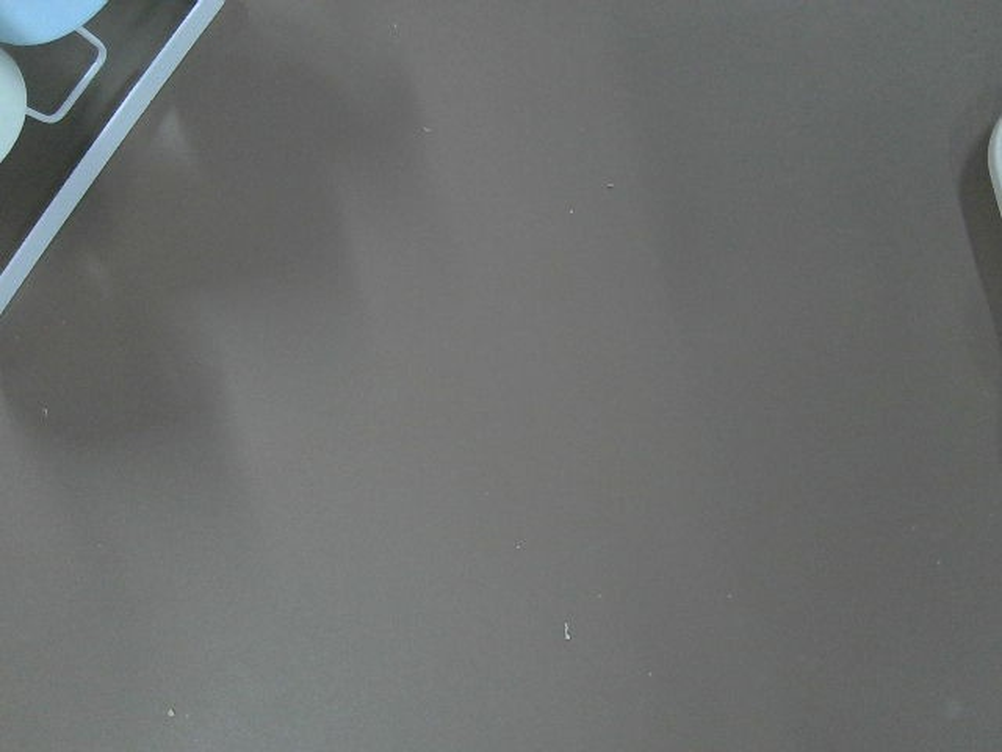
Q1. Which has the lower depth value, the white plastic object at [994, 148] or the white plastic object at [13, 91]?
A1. white plastic object at [13, 91]

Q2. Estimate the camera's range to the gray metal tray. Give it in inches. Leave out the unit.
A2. 13.3

